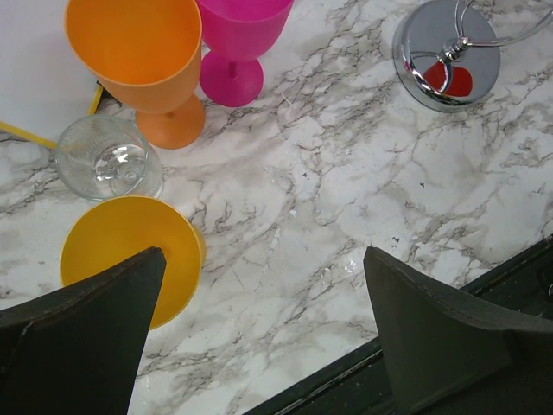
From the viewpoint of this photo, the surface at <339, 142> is 41.3 centimetres away.
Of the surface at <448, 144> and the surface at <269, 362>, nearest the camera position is the surface at <269, 362>.
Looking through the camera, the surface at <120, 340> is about 10.8 centimetres away.
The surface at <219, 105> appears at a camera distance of 39.1 centimetres.
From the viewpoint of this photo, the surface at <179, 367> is 36.1 centimetres away.
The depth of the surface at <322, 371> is 38.8 centimetres.
